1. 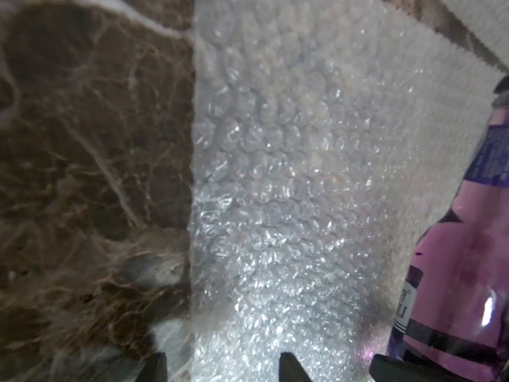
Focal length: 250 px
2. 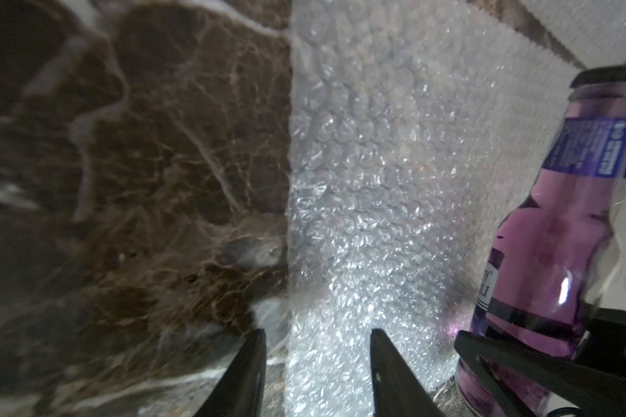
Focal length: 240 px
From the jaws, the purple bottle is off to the right as seen in the photo.
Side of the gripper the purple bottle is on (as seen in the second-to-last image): right
